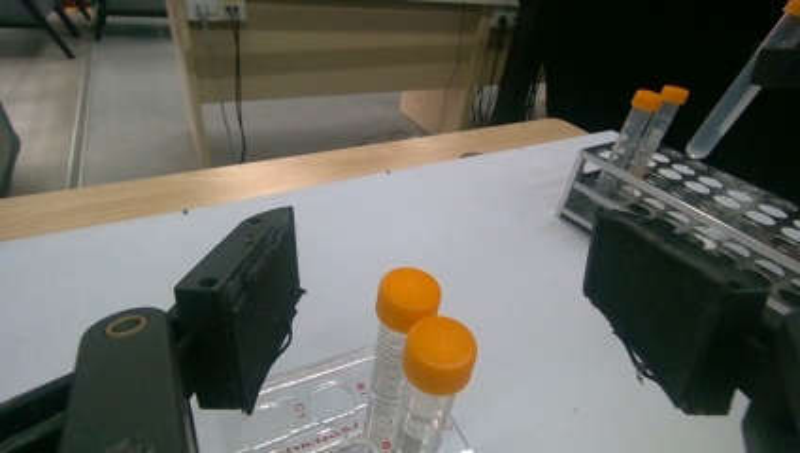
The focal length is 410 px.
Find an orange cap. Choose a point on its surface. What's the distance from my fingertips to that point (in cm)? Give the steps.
Where the fingertips would meet: at (435, 233), depth: about 11.2 cm
Orange cap: at (440, 353), depth: about 11.3 cm
Ahead = object depth - fingertip depth = 11.3 - 11.2 = 0.1 cm
Right of the fingertips: about 0.2 cm
Down from the fingertips: about 3.3 cm
Distance = sqrt(ahead^2 + right^2 + down^2) = sqrt(0.1^2 + 0.2^2 + 3.3^2) = 3.3 cm
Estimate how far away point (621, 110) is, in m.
1.229
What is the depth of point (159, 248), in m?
0.307
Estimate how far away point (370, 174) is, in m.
0.474
